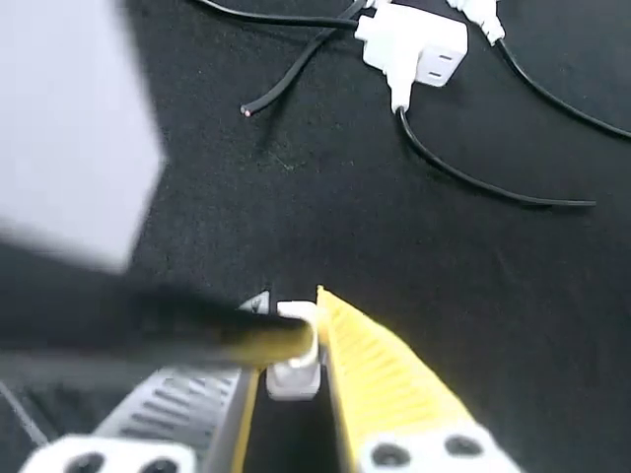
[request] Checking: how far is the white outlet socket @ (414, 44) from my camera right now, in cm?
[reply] 22.7
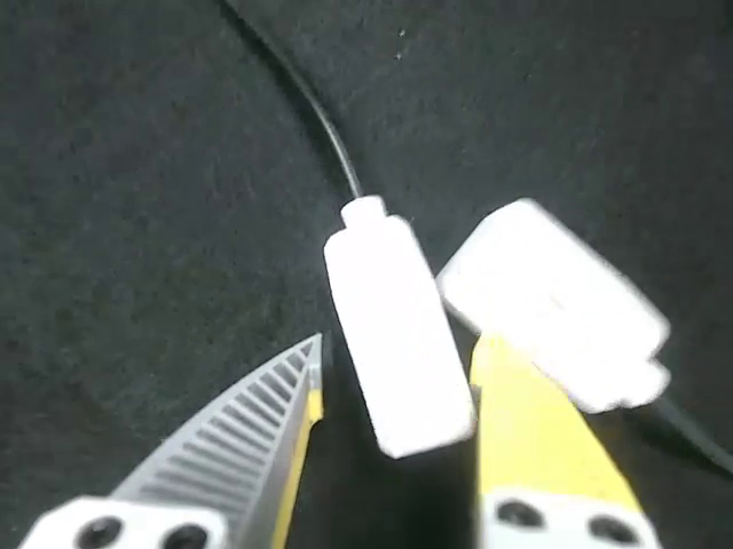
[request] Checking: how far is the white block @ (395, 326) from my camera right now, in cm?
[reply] 10.4
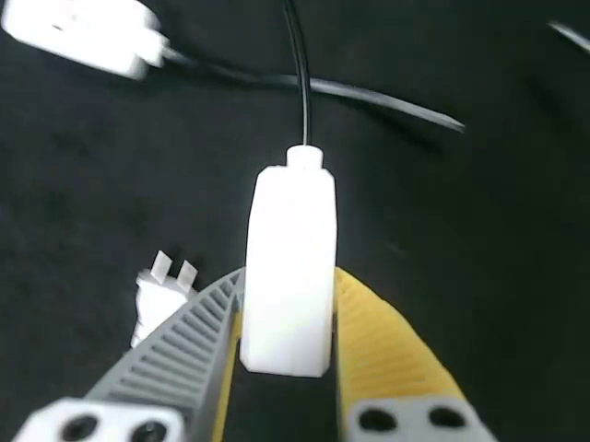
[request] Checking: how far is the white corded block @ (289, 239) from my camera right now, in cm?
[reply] 11.1
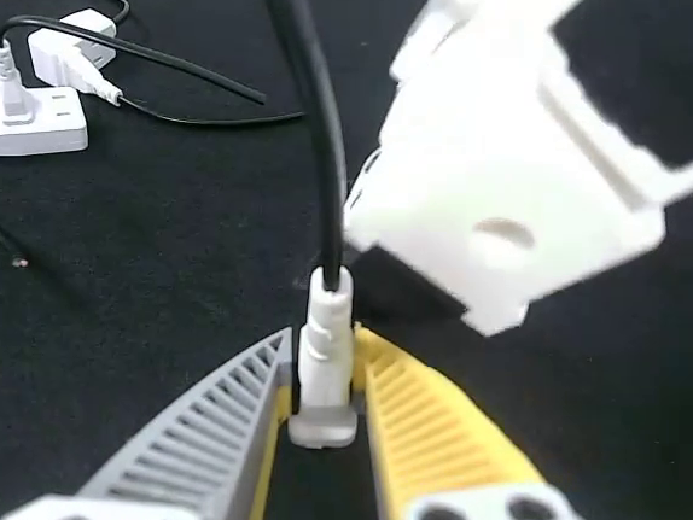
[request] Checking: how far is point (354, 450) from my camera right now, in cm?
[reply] 21.0
